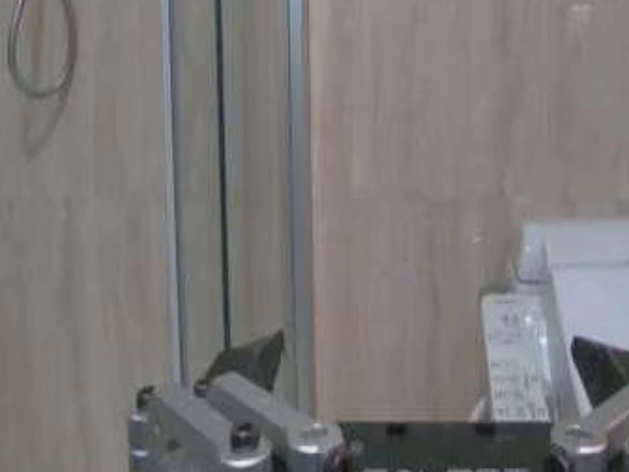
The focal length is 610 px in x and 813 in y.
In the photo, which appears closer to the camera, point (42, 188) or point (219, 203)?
point (219, 203)

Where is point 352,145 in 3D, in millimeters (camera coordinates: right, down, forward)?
(63, -113, 1000)

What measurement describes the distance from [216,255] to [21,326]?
61.6 cm

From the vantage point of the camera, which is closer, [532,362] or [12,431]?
[532,362]

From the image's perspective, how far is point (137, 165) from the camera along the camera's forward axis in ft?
3.608

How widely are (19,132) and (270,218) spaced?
48.2 cm

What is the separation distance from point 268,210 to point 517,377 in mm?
462

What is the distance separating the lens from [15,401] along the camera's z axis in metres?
1.152

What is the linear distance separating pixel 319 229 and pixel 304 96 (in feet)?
0.550

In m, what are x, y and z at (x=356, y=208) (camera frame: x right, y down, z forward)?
(0.070, -0.033, 1.005)

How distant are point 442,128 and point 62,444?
0.784 m

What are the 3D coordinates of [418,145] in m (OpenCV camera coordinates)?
(0.170, -0.111, 0.979)

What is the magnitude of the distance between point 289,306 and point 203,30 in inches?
17.44

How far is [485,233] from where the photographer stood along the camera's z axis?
96.5cm

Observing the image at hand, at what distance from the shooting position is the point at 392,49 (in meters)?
0.977

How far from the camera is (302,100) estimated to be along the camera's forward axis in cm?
99.2

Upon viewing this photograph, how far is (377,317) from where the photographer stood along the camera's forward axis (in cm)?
101.1

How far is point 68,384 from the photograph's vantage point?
1.139 metres

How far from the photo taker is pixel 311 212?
3.353ft

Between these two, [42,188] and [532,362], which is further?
[42,188]

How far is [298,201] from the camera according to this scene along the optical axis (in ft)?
3.290
